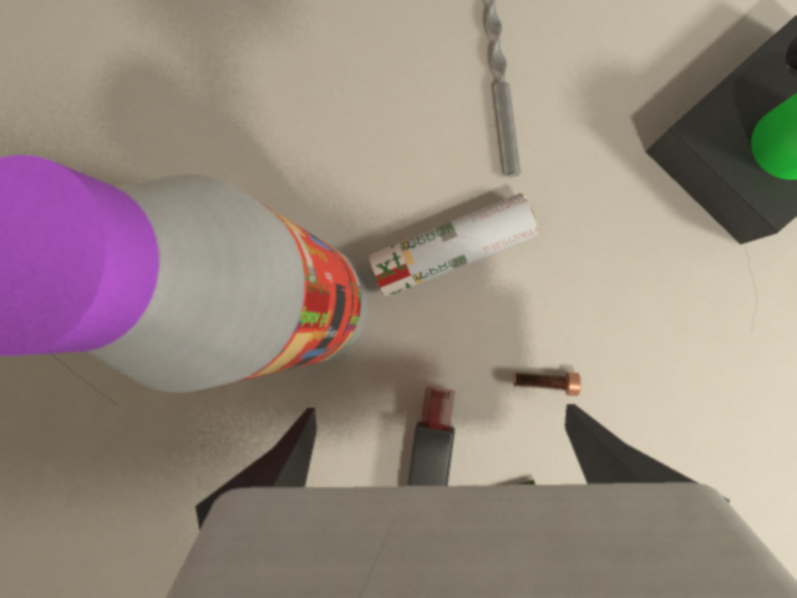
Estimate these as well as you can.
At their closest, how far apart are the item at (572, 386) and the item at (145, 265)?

64 millimeters

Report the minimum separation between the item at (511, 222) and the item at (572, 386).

47 millimeters

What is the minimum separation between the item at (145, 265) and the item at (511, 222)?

7 millimeters

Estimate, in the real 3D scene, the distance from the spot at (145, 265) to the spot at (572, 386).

160 millimeters

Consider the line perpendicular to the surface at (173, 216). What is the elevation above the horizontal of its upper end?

24 deg

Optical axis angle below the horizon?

82 deg

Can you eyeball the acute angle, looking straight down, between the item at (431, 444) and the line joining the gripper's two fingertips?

81 deg

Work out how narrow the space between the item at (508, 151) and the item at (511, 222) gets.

10 millimeters

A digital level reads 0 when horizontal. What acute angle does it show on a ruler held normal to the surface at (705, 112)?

90 deg

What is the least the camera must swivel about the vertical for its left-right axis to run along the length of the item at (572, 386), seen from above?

4 deg

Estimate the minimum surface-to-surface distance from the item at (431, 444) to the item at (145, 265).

35 millimeters

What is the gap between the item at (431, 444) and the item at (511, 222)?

39 millimeters

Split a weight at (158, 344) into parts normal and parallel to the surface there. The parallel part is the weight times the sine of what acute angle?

66 deg

